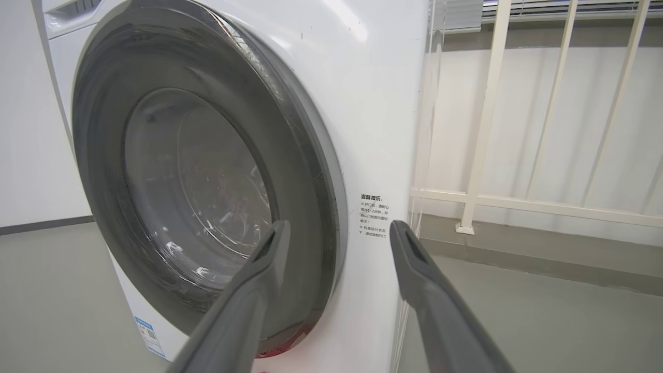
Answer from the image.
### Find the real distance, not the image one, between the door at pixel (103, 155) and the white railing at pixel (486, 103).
About 1.155 m

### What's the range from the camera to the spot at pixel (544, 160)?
About 1.032 m

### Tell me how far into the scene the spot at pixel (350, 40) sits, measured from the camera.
About 0.226 m

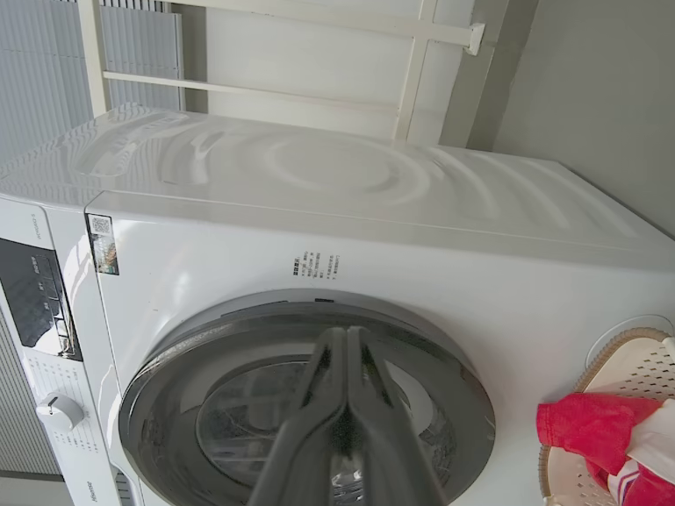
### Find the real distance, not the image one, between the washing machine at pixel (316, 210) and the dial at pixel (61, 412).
About 0.431 m

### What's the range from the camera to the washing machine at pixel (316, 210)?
About 0.500 m

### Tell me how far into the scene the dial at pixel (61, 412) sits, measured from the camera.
About 0.539 m

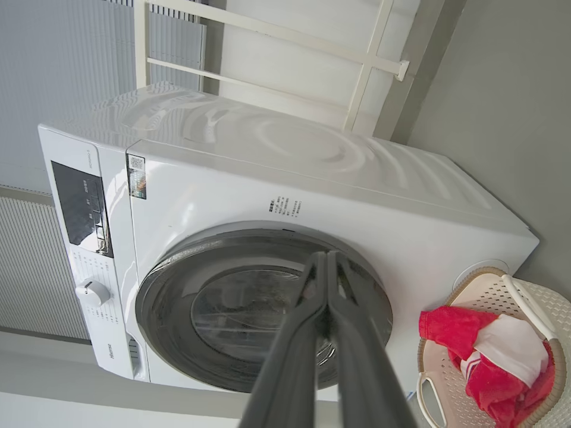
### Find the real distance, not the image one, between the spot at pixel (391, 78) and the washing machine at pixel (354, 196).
About 1.077 m

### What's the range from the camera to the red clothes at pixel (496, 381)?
About 0.399 m

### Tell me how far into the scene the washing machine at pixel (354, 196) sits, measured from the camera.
About 0.470 m

